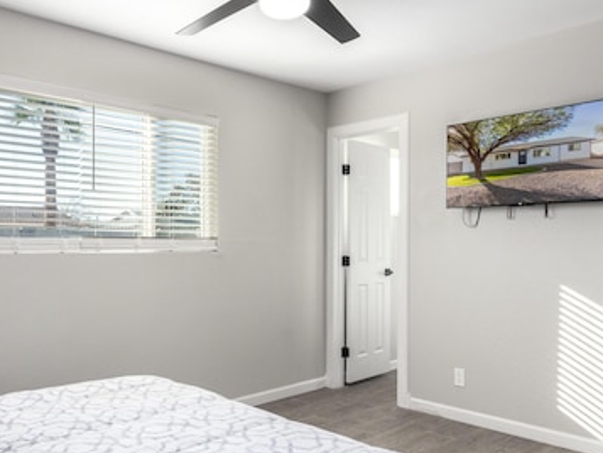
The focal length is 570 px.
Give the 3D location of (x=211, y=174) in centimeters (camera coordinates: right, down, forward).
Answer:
(-63, -36, 393)

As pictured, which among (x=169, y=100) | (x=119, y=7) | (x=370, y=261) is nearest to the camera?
(x=119, y=7)

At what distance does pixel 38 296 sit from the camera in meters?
3.00

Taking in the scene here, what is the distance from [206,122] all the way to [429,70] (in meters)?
1.62

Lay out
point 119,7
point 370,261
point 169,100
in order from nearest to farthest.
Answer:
point 119,7
point 169,100
point 370,261

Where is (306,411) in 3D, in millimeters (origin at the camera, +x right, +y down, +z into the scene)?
(27, 1320, 4082)

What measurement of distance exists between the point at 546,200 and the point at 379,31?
1396 mm

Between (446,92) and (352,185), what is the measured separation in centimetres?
117

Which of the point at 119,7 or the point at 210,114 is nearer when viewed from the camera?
the point at 119,7

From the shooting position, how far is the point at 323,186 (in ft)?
15.6

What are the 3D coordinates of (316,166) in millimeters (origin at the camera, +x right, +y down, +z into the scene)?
(114, -494, 4707)

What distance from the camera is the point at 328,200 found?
4.76 metres

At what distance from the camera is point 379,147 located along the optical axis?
524 centimetres

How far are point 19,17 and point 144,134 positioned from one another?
0.97 metres

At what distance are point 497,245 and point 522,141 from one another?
688 mm

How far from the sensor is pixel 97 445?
1.57m

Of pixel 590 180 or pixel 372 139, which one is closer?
pixel 590 180

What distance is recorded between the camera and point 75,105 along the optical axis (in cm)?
322

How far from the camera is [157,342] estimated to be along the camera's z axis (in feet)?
11.7

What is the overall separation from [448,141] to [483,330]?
4.20ft

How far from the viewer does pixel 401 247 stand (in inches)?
169

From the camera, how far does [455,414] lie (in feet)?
13.2

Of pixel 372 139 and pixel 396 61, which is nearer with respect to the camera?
pixel 396 61
